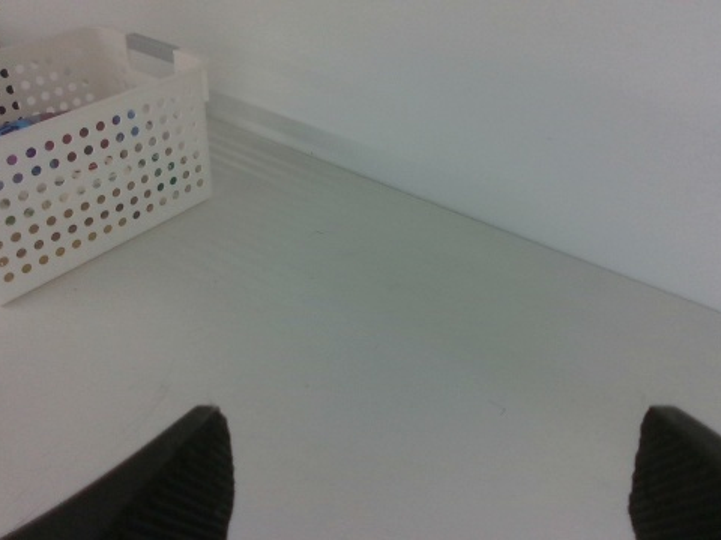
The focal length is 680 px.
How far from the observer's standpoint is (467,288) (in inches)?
23.62

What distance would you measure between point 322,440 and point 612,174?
32.8cm

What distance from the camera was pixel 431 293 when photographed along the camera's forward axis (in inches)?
23.44

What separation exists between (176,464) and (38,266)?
0.553 metres

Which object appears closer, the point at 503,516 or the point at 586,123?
the point at 503,516

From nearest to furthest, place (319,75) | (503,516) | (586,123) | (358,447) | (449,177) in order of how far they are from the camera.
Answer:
(503,516), (358,447), (586,123), (449,177), (319,75)

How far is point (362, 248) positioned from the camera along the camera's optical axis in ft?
2.145

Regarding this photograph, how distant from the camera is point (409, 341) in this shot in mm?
547

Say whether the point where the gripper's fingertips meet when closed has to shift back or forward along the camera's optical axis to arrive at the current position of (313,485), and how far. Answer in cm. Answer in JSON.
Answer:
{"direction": "forward", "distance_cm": 32.4}

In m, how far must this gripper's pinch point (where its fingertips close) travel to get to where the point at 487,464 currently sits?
0.353

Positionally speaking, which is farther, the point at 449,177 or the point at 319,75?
the point at 319,75

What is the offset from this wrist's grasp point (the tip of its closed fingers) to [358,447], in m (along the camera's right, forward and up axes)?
(-0.015, 0.346, -0.090)

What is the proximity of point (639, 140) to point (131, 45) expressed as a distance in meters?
0.507

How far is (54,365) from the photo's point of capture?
1.765ft

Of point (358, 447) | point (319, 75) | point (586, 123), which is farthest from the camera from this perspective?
point (319, 75)

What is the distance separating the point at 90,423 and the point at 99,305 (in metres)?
0.133

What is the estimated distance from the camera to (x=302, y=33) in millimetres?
724

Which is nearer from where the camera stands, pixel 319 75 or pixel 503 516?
pixel 503 516

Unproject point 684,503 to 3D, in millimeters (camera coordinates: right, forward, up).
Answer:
(47, 97, -34)

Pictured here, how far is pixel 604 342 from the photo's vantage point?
53.8cm

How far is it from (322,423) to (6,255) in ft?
0.958

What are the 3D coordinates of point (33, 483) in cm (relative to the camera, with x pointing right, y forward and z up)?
(-20.9, 45.1, -13.7)

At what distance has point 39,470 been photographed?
0.460 metres

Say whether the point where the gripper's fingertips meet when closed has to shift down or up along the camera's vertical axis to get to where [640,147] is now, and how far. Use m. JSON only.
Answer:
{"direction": "up", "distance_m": 0.131}

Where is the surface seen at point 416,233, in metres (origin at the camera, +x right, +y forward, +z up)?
(0.056, 0.671, 0.036)

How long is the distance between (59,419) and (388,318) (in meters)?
0.255

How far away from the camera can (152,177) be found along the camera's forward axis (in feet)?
2.136
